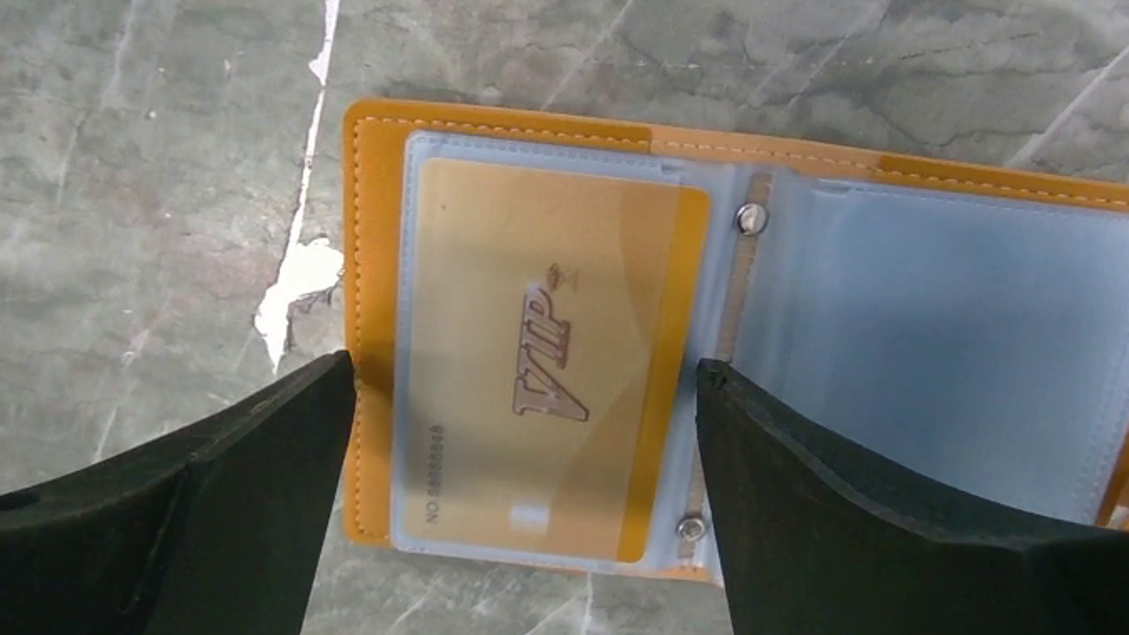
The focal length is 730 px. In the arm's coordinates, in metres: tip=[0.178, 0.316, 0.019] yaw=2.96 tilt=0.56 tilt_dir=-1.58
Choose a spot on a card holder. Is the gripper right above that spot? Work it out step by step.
Card holder: at (955, 302)
Where the gripper would land: (519, 372)
Offset right in the image ≈ 0.084 m
Offset up in the image ≈ 0.017 m
Image right, in the arm's axes = (cos(yaw), sin(yaw)) = (cos(2.96), sin(2.96)) = (-0.984, 0.181)
Image up, in the arm's axes = (-sin(yaw), cos(yaw)) = (-0.181, -0.984)
Move = offset right * image right + offset up * image up = 0.084 * (-0.984, 0.181) + 0.017 * (-0.181, -0.984) = (-0.086, -0.002) m
New position = tip + move = (0.178, 0.316) + (-0.086, -0.002) = (0.092, 0.314) m
Length of the move = sqrt((-0.086)^2 + (-0.002)^2) = 0.086 m
Lined up (within 0.02 m)? 0.086 >= 0.02, so no
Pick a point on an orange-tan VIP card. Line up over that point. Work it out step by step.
Orange-tan VIP card: at (551, 255)
Where the gripper would land: (519, 372)
Offset right in the image ≈ 0.008 m
Offset up in the image ≈ 0.025 m
Image right, in the arm's axes = (cos(yaw), sin(yaw)) = (cos(2.96), sin(2.96)) = (-0.984, 0.181)
Image up, in the arm's axes = (-sin(yaw), cos(yaw)) = (-0.181, -0.984)
Move = offset right * image right + offset up * image up = 0.008 * (-0.984, 0.181) + 0.025 * (-0.181, -0.984) = (-0.012, -0.023) m
New position = tip + move = (0.178, 0.316) + (-0.012, -0.023) = (0.166, 0.293) m
Length of the move = sqrt((-0.012)^2 + (-0.023)^2) = 0.026 m
Lined up to begin with (within 0.02 m)? 0.026 >= 0.02, so no
